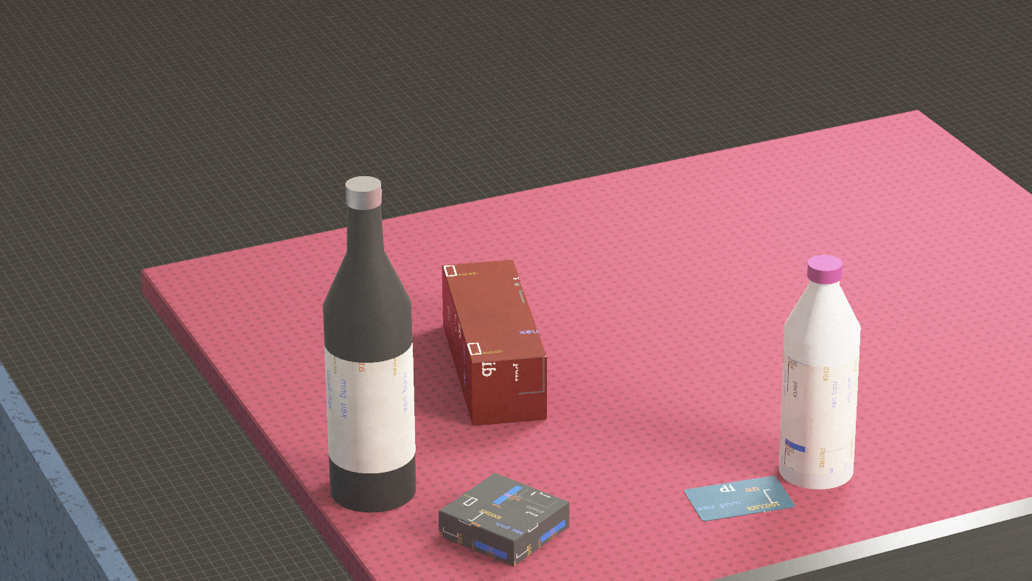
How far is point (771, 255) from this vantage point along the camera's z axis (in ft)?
10.515

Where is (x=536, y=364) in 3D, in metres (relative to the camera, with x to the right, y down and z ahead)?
(0.018, 0.067, 2.890)

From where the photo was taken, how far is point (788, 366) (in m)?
2.772

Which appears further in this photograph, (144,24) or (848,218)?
(144,24)

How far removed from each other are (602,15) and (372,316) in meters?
3.366

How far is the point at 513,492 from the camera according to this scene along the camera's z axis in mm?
2758

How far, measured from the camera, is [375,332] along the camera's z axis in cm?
269.7

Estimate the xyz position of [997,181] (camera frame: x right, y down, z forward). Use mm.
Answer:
(507, -114, 3350)

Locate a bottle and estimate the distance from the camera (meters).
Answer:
[820,382], 2.758 meters

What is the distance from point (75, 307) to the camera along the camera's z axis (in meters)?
4.993

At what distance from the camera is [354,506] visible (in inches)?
109.50

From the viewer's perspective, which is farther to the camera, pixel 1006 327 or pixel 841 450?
pixel 1006 327

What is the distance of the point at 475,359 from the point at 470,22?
3148 mm

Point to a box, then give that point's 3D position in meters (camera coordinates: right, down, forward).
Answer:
(503, 519), at (-0.010, 0.196, 2.719)

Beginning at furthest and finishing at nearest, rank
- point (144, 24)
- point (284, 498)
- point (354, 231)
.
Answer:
point (144, 24) > point (284, 498) > point (354, 231)

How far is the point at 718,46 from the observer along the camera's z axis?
5.872m

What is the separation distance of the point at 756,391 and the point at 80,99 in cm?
293.1

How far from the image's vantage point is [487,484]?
2.771m

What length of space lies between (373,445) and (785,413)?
0.364 metres
